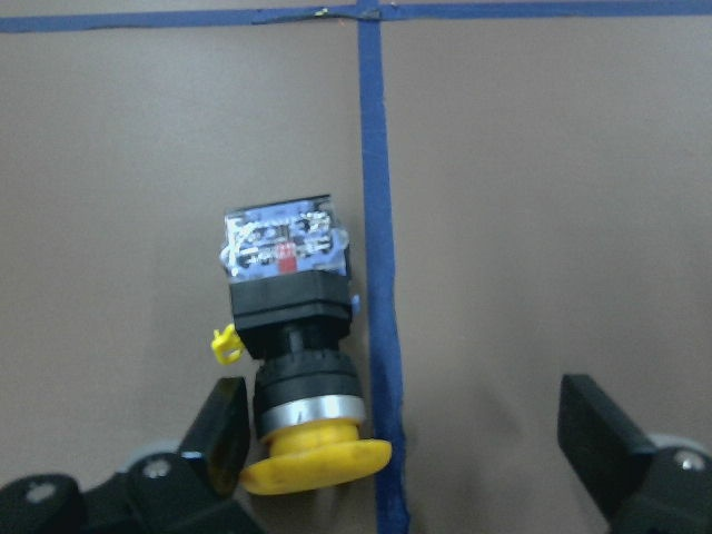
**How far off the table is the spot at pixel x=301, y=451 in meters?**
Approx. 0.032 m.

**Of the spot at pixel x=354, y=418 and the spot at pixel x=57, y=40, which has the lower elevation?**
The spot at pixel x=57, y=40.

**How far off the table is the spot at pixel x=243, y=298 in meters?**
Approx. 0.033 m.

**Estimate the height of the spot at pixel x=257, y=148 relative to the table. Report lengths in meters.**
Approx. 0.000 m.

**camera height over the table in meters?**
Approx. 0.166 m.

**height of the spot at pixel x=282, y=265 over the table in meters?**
Approx. 0.032 m.

